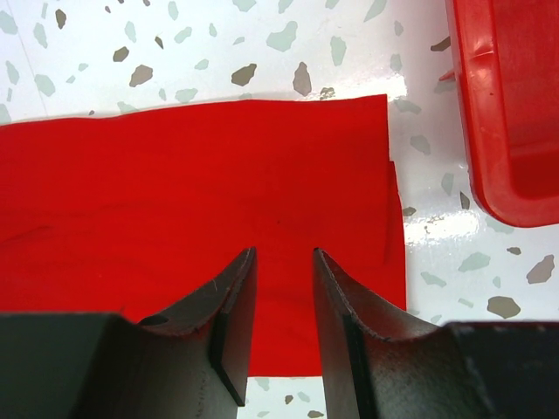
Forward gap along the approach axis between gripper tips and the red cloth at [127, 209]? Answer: 9.0 cm forward.
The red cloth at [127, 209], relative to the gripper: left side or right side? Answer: Left for the red cloth at [127, 209].
